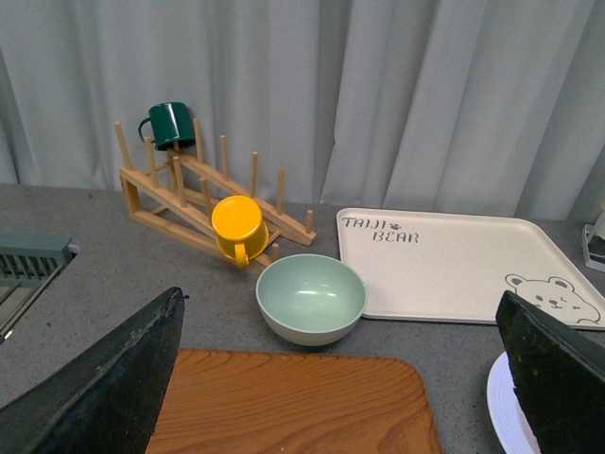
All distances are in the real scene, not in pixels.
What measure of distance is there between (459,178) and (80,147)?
720 mm

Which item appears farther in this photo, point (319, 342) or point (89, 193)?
point (89, 193)

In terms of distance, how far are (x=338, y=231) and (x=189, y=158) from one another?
297 mm

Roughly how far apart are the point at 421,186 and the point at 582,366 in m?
0.679

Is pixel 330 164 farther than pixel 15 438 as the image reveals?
Yes

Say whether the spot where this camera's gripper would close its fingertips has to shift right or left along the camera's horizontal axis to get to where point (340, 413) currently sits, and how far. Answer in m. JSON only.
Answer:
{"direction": "right", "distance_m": 0.029}

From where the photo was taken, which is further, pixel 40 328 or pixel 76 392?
pixel 40 328

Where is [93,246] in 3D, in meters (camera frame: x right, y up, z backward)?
(-0.333, -0.021, -0.597)

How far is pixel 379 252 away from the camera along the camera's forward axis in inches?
24.87

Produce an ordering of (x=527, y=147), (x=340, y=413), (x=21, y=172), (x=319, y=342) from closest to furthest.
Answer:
(x=340, y=413) → (x=319, y=342) → (x=527, y=147) → (x=21, y=172)

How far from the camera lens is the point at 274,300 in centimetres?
48.2

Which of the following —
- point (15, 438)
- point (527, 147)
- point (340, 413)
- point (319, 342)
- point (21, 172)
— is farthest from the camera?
point (21, 172)

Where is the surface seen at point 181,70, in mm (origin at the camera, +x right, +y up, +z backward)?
(-202, 274, -633)

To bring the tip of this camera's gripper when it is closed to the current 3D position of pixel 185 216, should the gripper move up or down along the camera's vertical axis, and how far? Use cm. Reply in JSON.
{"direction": "up", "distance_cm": 4.4}

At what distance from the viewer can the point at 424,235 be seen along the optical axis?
0.685 m

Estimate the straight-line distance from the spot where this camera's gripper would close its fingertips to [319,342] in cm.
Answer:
33.7

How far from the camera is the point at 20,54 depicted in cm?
60.8

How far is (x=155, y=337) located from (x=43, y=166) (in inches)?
31.81

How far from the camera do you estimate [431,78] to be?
602mm

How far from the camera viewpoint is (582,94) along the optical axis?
64.1cm

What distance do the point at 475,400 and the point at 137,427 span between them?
16.75 inches

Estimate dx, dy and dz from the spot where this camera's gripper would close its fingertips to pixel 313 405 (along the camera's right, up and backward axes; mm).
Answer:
(1, -156, -279)

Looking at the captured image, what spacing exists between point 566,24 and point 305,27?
0.397 m

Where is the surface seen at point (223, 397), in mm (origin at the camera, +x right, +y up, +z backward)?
(-79, -167, -381)

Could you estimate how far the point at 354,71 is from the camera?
60.2 centimetres

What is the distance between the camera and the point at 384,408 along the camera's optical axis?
384 millimetres

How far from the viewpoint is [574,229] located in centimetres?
74.7
